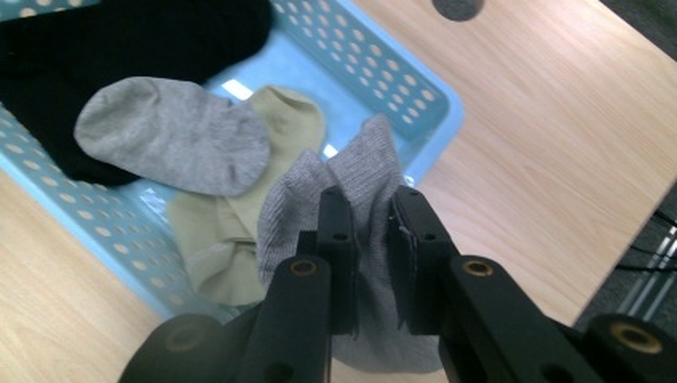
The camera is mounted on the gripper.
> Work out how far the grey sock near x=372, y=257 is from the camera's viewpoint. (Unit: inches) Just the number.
4.7
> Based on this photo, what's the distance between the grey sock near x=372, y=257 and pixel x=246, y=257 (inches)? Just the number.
6.5
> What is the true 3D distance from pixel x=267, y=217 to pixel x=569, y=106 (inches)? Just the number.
11.8
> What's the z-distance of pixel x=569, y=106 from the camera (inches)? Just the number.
11.9
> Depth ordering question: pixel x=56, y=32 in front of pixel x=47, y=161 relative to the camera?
No.
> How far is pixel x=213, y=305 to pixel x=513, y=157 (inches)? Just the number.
10.4
